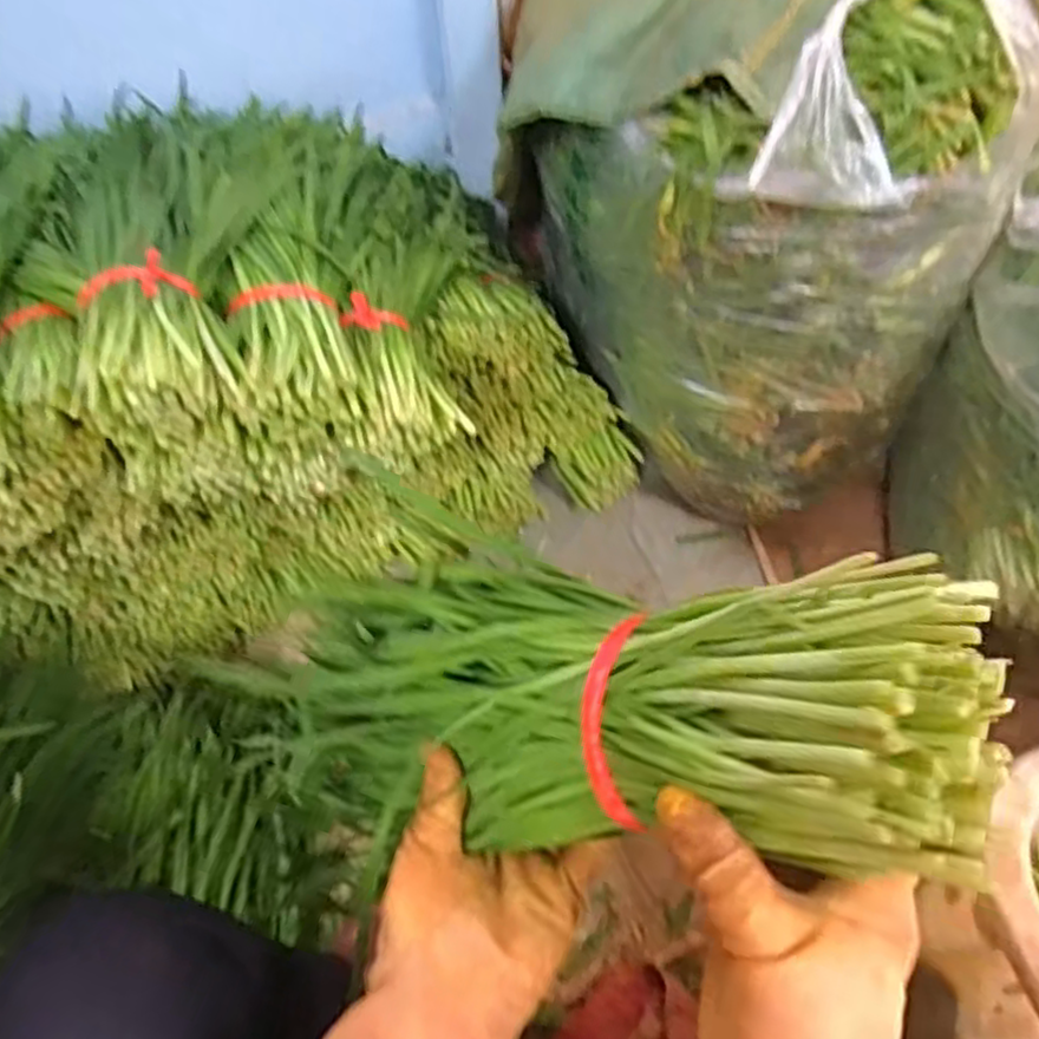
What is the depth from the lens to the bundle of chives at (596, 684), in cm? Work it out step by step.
Edge pixels: (216, 669), (994, 796)
Actual span parallel to the image plane: about 37.5 cm
Apparent span = sqrt((994 - 216)^2 + (796 - 669)^2) = 788 px
Focal length: about 810 px
Depth = focal length * actual span / apparent span = 810 * 37.5 / 788 = 38.5 cm
